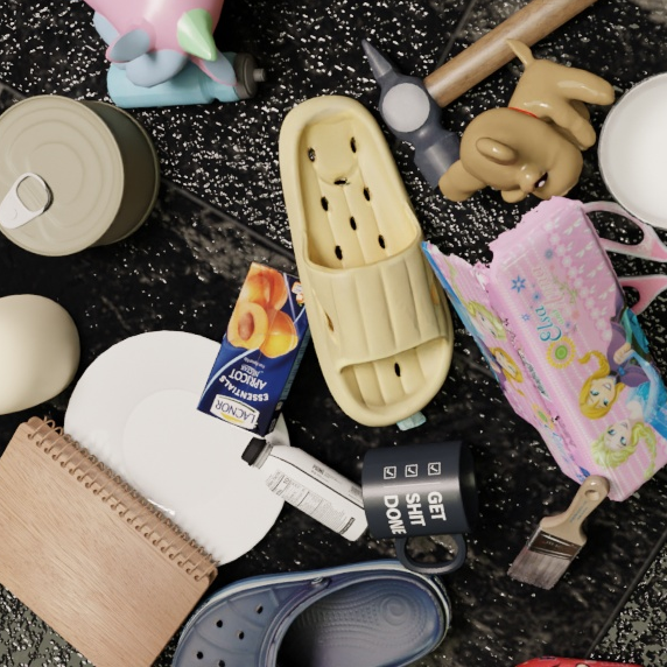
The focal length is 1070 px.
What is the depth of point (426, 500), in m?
0.806
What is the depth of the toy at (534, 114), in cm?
75.5
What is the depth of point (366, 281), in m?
0.774
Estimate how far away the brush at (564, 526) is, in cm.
81.2
